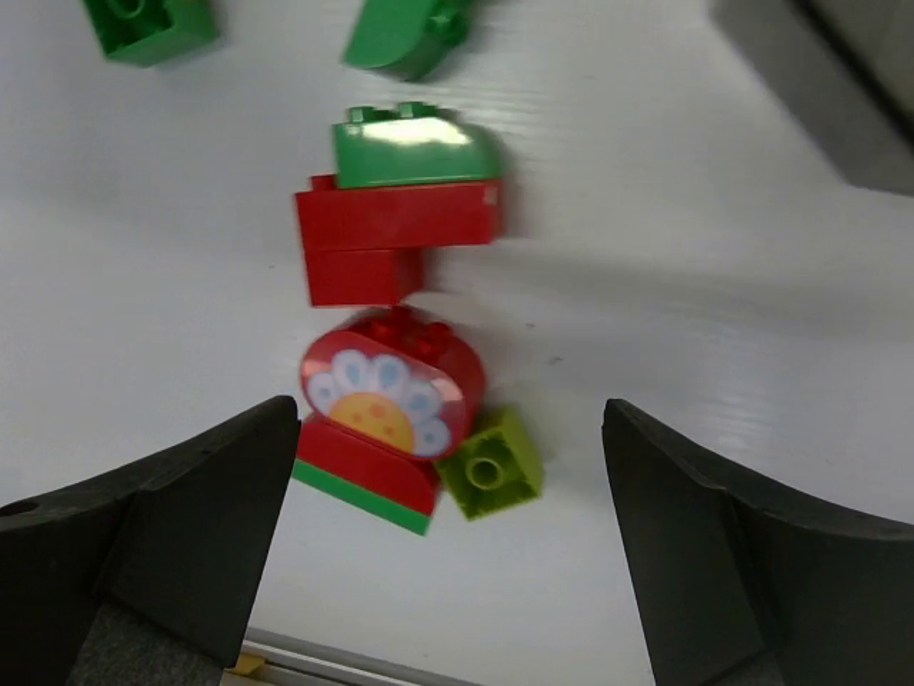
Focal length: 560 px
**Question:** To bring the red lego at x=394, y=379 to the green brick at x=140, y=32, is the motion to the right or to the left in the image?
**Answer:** left

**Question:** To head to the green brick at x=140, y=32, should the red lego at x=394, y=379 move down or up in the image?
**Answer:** up

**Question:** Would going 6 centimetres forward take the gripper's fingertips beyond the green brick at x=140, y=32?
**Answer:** No

